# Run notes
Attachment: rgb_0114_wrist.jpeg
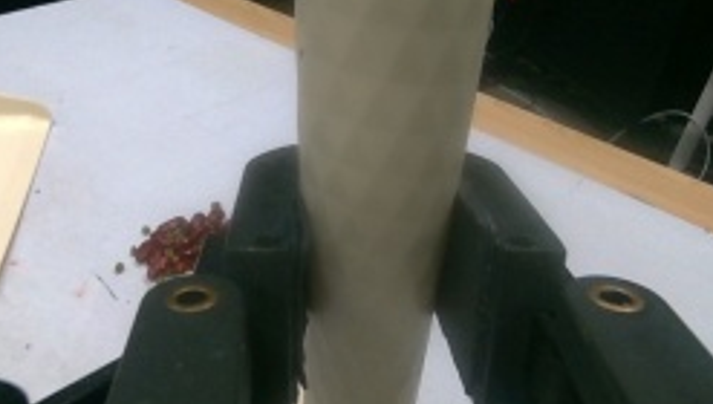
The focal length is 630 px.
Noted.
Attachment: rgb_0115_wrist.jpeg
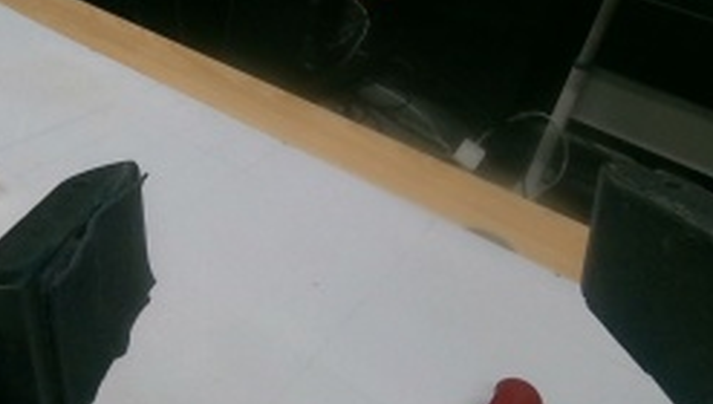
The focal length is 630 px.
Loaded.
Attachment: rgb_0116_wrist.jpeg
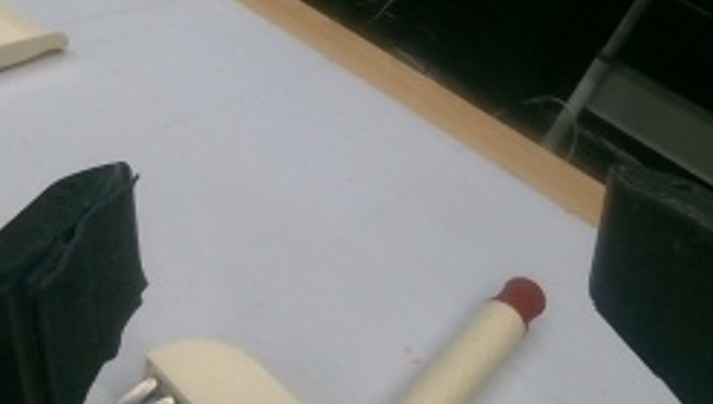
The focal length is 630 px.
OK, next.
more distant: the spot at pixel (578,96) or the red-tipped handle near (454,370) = spot at pixel (578,96)
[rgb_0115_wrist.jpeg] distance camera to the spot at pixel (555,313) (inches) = 14.0
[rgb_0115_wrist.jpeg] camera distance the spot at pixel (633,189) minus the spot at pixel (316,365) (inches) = -7.9
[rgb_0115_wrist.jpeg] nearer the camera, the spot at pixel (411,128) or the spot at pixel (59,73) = spot at pixel (59,73)
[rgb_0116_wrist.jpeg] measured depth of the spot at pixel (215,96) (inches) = 15.3
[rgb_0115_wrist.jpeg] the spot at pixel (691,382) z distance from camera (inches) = 3.2
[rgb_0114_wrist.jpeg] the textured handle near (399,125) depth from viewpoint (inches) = 2.9
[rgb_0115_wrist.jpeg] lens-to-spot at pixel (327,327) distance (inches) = 12.3
